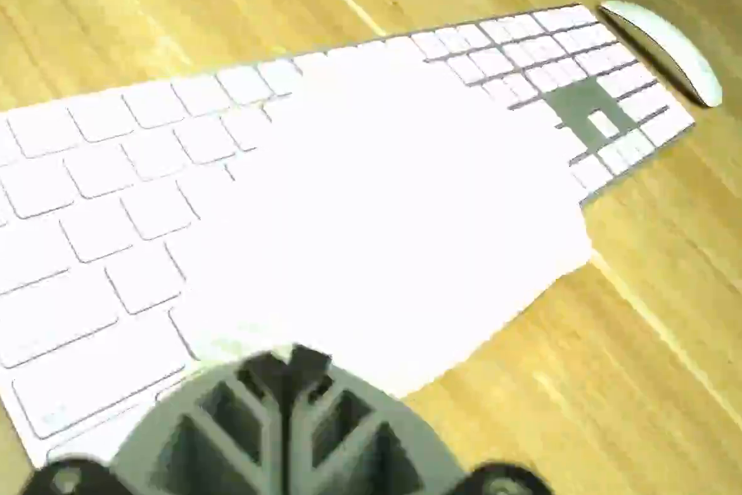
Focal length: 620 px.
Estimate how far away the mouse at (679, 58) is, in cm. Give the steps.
True size ≈ 10.3 cm
Opposite edges: (618, 0), (721, 98)
Apparent size = √((721 − 618)² + (98 − 0)²) = 142 px
Depth = focal length × true size / apparent size = 620 × 10.3 / 142 = 45.0 cm
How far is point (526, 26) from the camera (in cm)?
35.2
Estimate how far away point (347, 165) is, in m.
0.14
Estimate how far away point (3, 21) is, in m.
0.22
